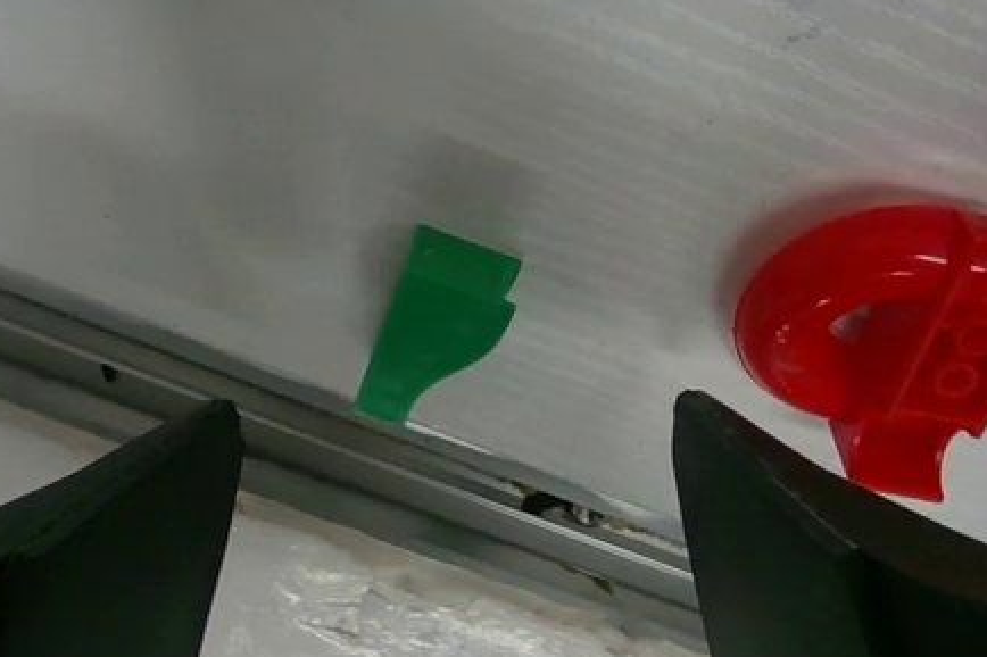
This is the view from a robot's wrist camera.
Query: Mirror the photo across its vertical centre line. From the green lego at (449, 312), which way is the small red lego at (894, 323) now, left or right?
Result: left
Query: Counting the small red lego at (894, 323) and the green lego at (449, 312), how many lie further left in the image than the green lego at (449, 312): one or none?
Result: none
